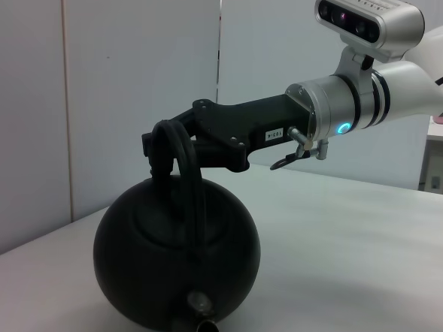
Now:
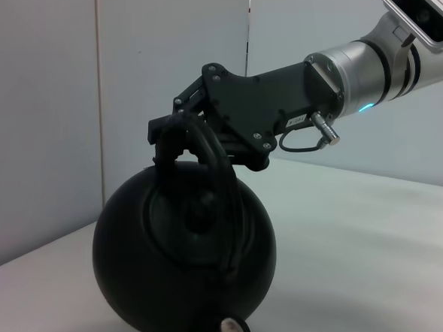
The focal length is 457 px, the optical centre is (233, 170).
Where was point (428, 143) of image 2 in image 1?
[394, 147]
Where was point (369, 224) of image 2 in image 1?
[336, 226]
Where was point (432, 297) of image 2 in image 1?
[393, 294]
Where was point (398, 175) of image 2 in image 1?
[366, 179]
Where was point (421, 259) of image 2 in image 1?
[384, 258]
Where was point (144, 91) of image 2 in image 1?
[113, 97]
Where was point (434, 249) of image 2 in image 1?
[397, 249]
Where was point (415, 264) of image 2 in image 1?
[378, 263]
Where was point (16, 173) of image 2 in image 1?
out of view
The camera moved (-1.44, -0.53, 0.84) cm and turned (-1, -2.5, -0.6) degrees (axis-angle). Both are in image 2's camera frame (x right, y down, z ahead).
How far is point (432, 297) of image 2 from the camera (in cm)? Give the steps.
Match in image 1: (393, 294)
Lens distortion: small
Without the rotation = (393, 294) rotated by (1, 2.5, 0.6) degrees = (414, 289)
Shift in x = 414 - 432 = -18 px
Pixels from centre = 414 - 233 = 181 px
Depth = (focal length * move right - pixels from centre * move ahead) / shift = (457 * (-1.44) - 181 * 0.84) / (-18) = (-658.08 - 152.04) / (-18) = -810.12 / (-18) = 45.0 cm
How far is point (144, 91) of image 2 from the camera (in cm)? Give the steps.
Match in image 1: (113, 97)
Lens distortion: small
Without the rotation = (113, 97) rotated by (1, 2.5, 0.6) degrees = (135, 88)
Shift in x = 135 - 144 = -9 px, too small to triangulate
Depth ≈ 62.9 cm
